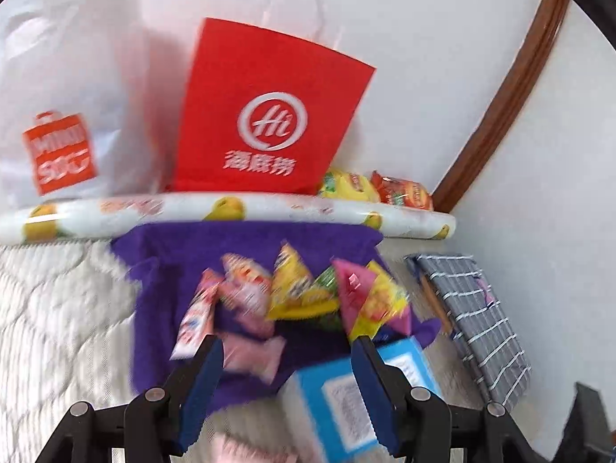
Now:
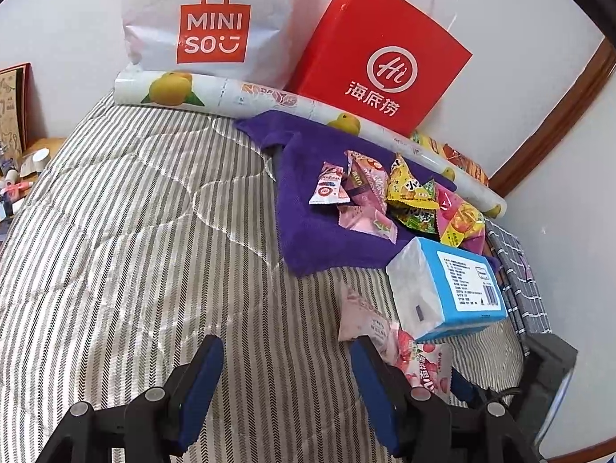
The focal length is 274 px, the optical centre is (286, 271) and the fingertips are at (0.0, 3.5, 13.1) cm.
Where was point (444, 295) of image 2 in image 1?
[329, 438]
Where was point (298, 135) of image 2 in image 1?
[157, 263]
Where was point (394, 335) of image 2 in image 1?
out of view
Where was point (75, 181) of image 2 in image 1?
out of view
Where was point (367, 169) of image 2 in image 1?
[238, 288]
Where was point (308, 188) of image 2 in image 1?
[172, 334]
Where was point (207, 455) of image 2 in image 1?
out of view
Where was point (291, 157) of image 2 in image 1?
[150, 297]
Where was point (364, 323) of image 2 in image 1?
out of view
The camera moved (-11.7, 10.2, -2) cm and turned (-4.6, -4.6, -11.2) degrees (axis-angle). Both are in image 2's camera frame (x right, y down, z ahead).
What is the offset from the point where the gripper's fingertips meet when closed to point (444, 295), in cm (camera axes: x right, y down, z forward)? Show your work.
In image 1: (329, 438)
Lens distortion: too large to triangulate
Depth ≈ 21.2 cm
Right of the camera ≈ 13.9 cm
Down from the camera ≈ 2.1 cm
From the fingertips = (right, down, depth) − fingertips = (13.9, 2.1, 21.2) − (0.0, 3.5, 13.1) = (13.9, -1.4, 8.1) cm
Between the fingers? no
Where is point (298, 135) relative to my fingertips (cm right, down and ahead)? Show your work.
In image 1: (157, 263)
Lens distortion: too large to triangulate
Depth ≈ 27.6 cm
Right of the camera ≈ 1.3 cm
Down from the camera ≈ -15.0 cm
From the fingertips = (right, down, depth) − fingertips = (1.3, -15.0, 27.6) − (0.0, 3.5, 13.1) = (1.3, -18.5, 14.5) cm
Between the fingers? no
